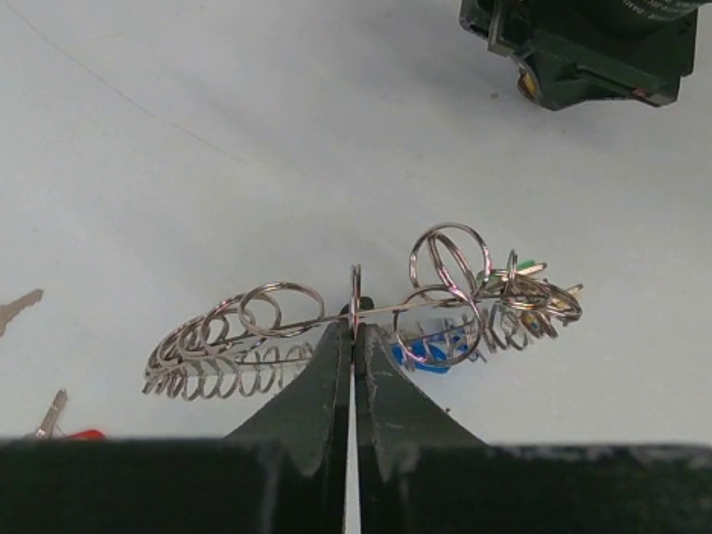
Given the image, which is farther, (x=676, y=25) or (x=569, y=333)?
(x=569, y=333)

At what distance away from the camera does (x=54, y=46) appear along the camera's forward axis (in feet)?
1.391

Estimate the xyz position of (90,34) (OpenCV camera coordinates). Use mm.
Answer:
(-189, -165, 420)

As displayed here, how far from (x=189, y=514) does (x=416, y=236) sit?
328mm

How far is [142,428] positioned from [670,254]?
12.86 inches

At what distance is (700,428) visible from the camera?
311 mm

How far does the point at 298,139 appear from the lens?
1.243 ft

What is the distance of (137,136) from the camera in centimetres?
40.0

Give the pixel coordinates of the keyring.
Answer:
(452, 295)

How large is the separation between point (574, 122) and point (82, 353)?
0.337 meters

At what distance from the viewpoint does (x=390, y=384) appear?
10.3 cm

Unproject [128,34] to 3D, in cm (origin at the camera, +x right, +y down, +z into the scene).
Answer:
(-15.9, -16.3, 41.5)

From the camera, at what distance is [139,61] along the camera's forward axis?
0.410 metres

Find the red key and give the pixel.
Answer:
(73, 432)

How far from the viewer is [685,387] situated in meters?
0.316

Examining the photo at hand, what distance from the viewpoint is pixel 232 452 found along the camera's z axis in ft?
0.114

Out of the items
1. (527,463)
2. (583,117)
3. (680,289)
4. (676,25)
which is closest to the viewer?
(527,463)

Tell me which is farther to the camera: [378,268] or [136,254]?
[136,254]

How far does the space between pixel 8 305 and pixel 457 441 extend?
40.2 centimetres
